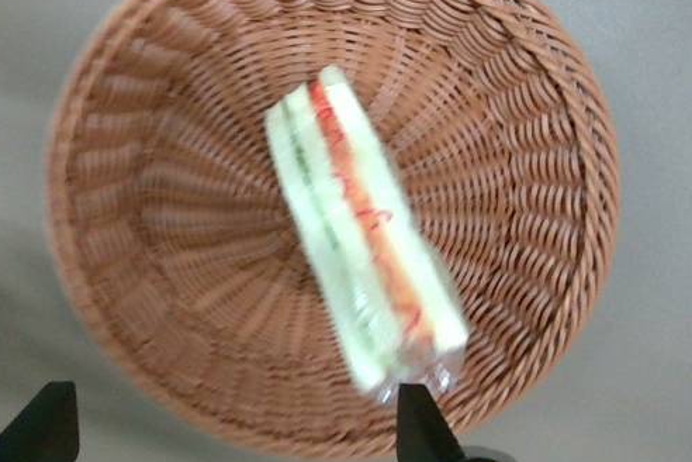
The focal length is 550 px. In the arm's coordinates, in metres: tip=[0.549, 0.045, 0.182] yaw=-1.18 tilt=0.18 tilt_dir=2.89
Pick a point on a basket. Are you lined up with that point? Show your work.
Basket: pixel (186, 275)
Where the gripper would land: (290, 219)
Gap right in the image ~ -0.066 m
Gap up in the image ~ -0.040 m
Image right, in the arm's axes = (cos(yaw), sin(yaw)) = (cos(-1.18), sin(-1.18)) = (0.381, -0.925)
Image up, in the arm's axes = (-sin(yaw), cos(yaw)) = (0.925, 0.381)
Move = gap right * image right + gap up * image up = -0.066 * (0.381, -0.925) + (-0.040) * (0.925, 0.381) = (-0.062, 0.046) m
Target = tip + move = (0.549, 0.045) + (-0.062, 0.046) = (0.487, 0.091) m
Length of the move = sqrt((-0.062)**2 + 0.046**2) = 0.077 m
Lined up (within 0.02 m)? 0.077 >= 0.02, so no
